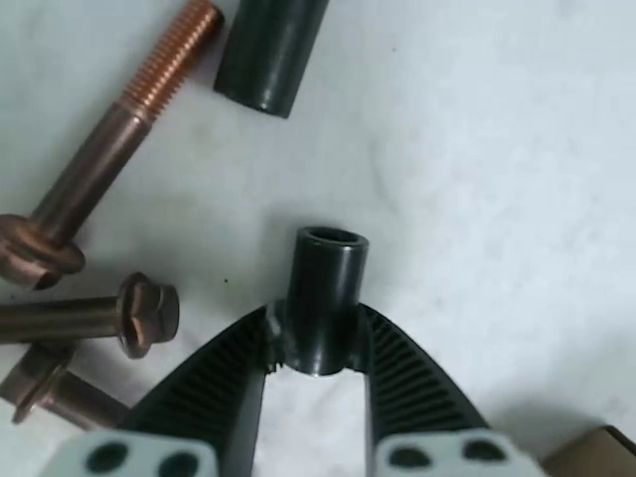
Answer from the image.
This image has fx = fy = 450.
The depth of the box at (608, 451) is 5.5 inches.
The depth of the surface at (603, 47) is 4.6 inches.
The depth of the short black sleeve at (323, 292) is 4.6 inches.
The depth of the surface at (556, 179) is 4.9 inches.
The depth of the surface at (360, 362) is 4.5 inches.
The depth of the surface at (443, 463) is 2.9 inches.
